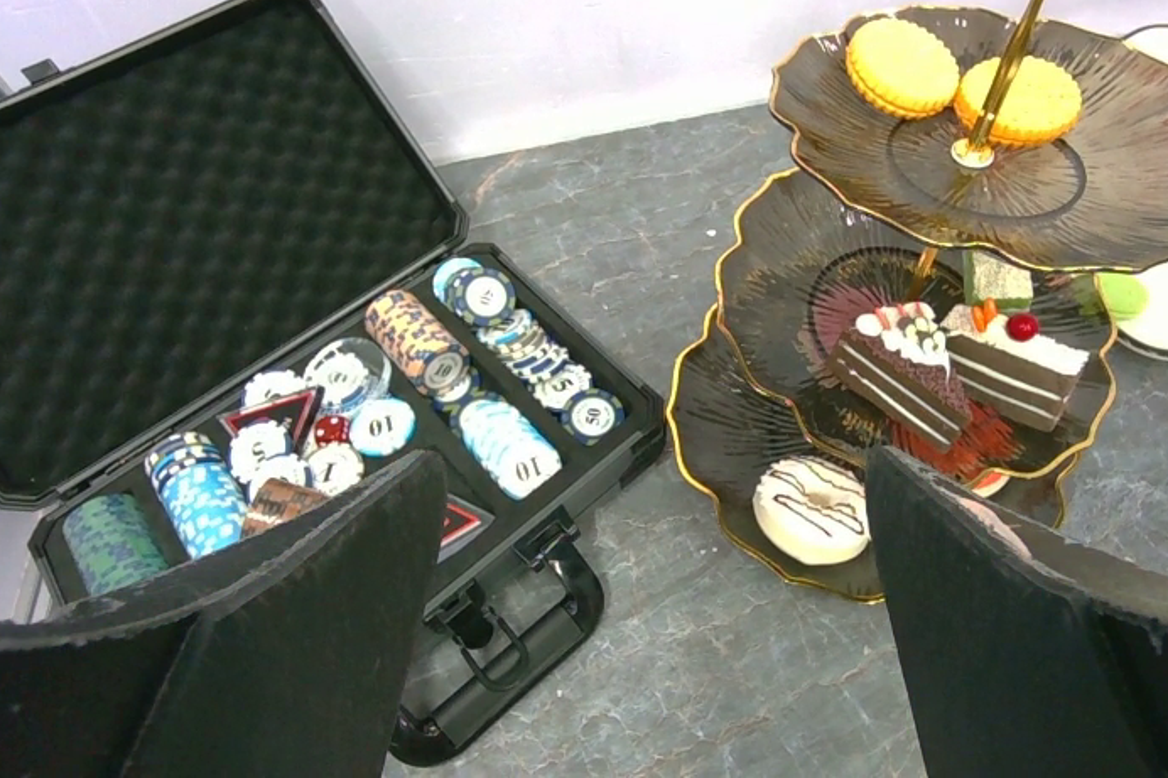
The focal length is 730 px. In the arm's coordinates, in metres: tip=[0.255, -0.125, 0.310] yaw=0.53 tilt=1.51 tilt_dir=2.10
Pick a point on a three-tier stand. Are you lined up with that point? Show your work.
Three-tier stand: pixel (778, 289)
Where the gripper would land if lowered straight down: (687, 732)
Gap right in the image ≈ 0.056 m
Gap up in the image ≈ 0.183 m
Image right, in the arm's axes = (cos(yaw), sin(yaw)) = (cos(0.53), sin(0.53)) = (0.863, 0.506)
Image up, in the arm's axes = (-sin(yaw), cos(yaw)) = (-0.506, 0.863)
Move = gap right × image right + gap up × image up = 0.056 × (0.863, 0.506) + 0.183 × (-0.506, 0.863) = (-0.044, 0.186) m
Goal = tip + move = (0.255, -0.125) + (-0.044, 0.186) = (0.211, 0.061) m
Length of the move = √((-0.044)² + 0.186²) = 0.191 m
Lined up (within 0.02 m)? 0.191 ≥ 0.02, so no
